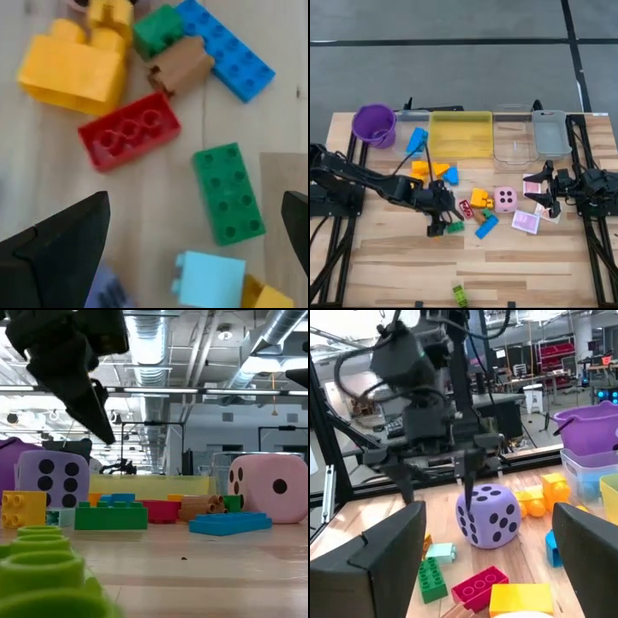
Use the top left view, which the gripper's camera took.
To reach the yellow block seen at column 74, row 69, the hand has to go left.
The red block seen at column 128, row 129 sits 10.0 cm from the gripper's fingertips.
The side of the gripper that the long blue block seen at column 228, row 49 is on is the right.
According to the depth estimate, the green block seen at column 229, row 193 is 18.2 cm from the camera.
